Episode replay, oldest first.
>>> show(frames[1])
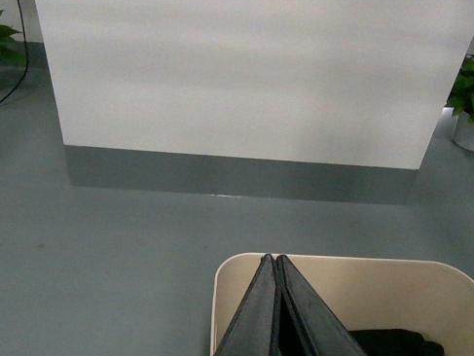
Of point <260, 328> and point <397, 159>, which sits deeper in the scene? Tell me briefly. Point <397, 159> is the more distant one.
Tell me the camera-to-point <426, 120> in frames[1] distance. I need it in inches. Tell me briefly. Close to 36.2 inches.
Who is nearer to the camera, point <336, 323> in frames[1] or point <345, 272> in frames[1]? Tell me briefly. Point <336, 323> in frames[1] is closer.
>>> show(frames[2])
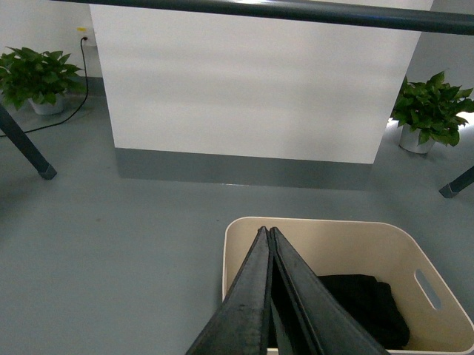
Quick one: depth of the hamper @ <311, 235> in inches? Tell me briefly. Approximately 23.5 inches.
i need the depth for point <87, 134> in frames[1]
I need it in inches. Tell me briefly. Estimated at 36.5 inches.
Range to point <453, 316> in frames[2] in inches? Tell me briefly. Maybe 18.0 inches.
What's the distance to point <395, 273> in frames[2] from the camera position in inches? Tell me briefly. Somewhere near 24.0 inches.
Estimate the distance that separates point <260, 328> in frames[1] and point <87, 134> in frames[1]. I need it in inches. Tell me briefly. Approximately 37.0 inches.
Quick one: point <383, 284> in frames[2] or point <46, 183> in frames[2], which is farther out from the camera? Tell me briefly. It would be point <46, 183> in frames[2].
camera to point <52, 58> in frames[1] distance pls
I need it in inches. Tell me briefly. Approximately 32.3 inches.
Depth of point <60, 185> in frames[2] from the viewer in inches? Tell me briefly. Depth: 39.6 inches.
